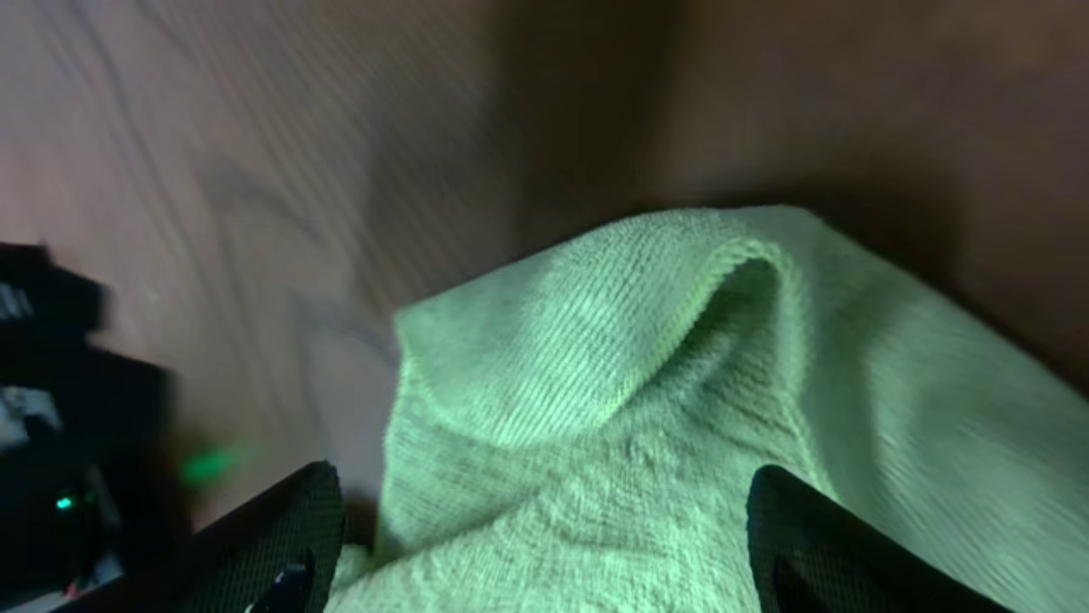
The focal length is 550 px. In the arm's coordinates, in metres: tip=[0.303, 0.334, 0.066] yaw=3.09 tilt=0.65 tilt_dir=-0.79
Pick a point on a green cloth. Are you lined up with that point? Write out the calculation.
Green cloth: pixel (705, 346)
Where the gripper would land if lowered straight down: (661, 425)
Offset right in the picture ≈ 0.013 m
Offset up in the picture ≈ 0.024 m
Picture right, in the arm's axes = (cos(yaw), sin(yaw)) = (cos(3.09), sin(3.09)) = (-0.999, 0.052)
Picture up, in the arm's axes = (-sin(yaw), cos(yaw)) = (-0.052, -0.999)
Move = offset right * picture right + offset up * picture up = 0.013 * (-0.999, 0.052) + 0.024 * (-0.052, -0.999) = (-0.014, -0.023) m
Target = tip + move = (0.303, 0.334) + (-0.014, -0.023) = (0.289, 0.311) m
Distance to move = sqrt((-0.014)^2 + (-0.023)^2) = 0.027 m
Lined up (within 0.02 m)? 0.027 >= 0.02, so no
